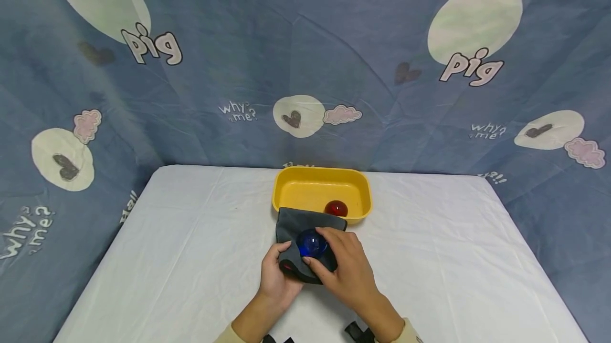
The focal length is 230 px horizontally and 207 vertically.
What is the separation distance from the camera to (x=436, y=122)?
575mm

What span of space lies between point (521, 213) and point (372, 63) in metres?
0.620

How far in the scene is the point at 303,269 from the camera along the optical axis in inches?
15.47

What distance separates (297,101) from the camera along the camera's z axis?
498 mm

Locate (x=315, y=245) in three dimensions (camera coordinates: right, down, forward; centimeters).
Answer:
(0.3, 15.1, 42.1)

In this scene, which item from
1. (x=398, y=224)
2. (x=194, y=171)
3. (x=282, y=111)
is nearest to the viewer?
(x=282, y=111)

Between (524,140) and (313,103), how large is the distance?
550mm

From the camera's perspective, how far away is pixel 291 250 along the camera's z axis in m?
0.401

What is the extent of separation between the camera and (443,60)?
0.452 m

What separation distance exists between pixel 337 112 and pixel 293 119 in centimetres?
10.6

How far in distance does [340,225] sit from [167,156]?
549 mm

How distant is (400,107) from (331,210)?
321 millimetres

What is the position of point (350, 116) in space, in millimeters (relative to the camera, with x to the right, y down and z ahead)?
(89, -147, 559)

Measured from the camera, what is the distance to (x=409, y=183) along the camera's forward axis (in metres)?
0.702

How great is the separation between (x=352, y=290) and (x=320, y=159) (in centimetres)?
40.5

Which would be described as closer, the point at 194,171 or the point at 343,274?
the point at 343,274

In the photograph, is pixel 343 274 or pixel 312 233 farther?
pixel 312 233

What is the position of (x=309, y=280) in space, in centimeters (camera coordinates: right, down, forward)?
(-0.7, 20.7, 39.2)

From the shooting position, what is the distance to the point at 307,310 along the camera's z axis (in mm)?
461

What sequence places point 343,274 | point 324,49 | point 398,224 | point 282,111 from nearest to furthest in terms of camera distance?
point 343,274, point 324,49, point 282,111, point 398,224

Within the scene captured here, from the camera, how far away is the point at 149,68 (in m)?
0.458

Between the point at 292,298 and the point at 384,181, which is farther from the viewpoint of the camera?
the point at 384,181

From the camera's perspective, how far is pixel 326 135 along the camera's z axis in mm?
600
